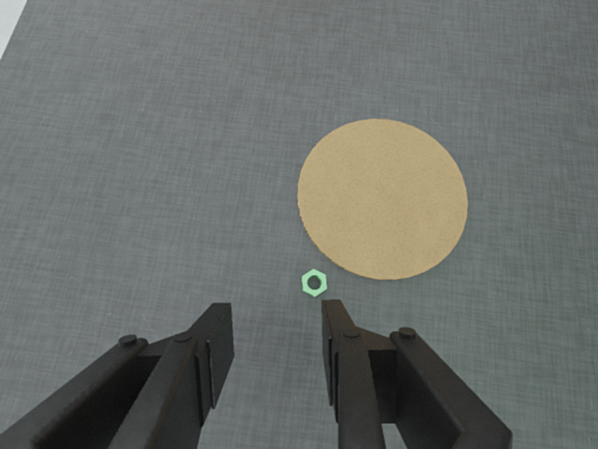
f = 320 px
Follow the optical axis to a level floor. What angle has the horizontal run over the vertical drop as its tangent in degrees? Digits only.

15

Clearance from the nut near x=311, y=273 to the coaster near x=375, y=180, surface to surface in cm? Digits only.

0.9

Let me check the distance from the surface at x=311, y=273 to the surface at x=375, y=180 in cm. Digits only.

6.9

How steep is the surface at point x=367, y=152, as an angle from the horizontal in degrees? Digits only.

0

